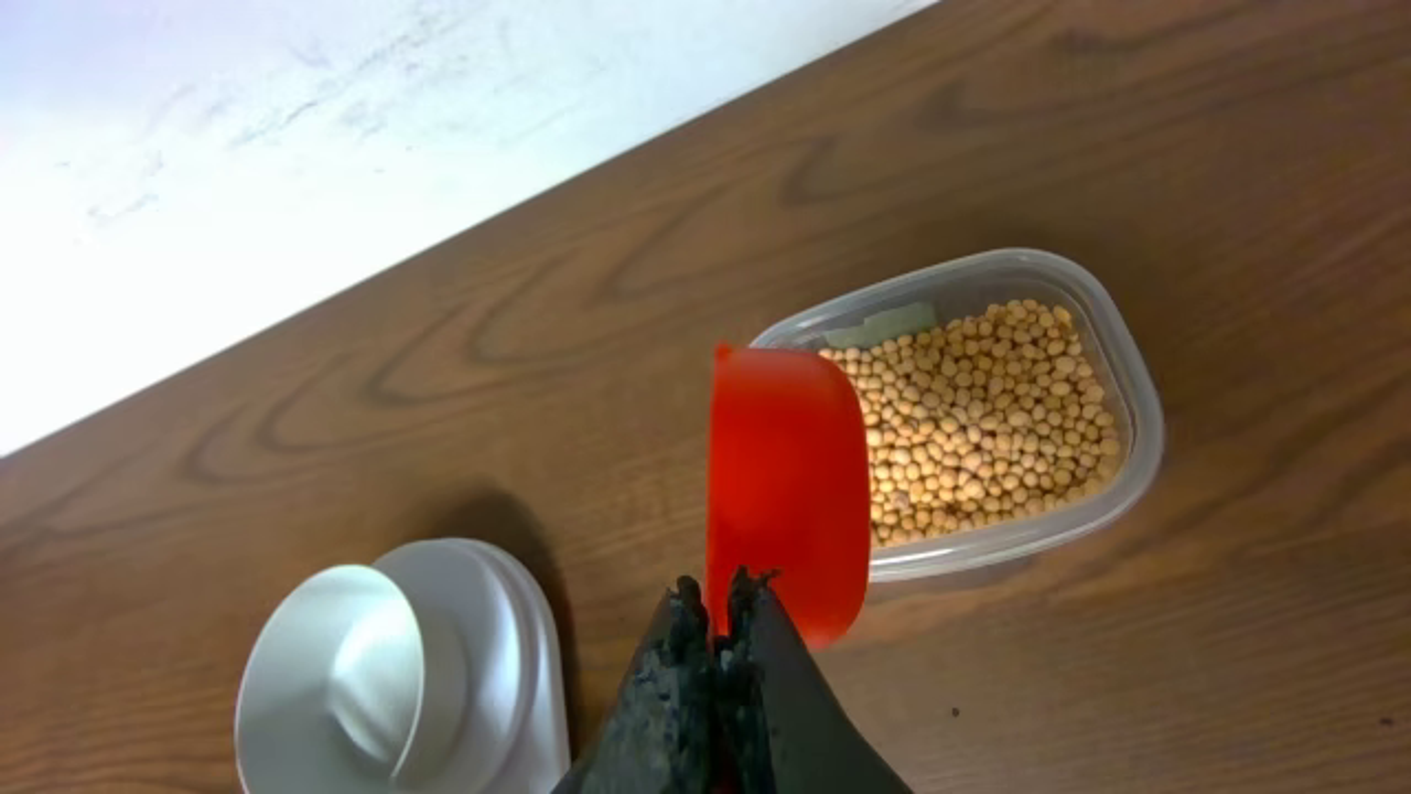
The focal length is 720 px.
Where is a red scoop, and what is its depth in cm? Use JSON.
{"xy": [785, 415], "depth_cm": 11.4}
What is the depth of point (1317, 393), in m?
0.294
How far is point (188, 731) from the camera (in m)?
0.477
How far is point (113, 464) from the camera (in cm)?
62.4
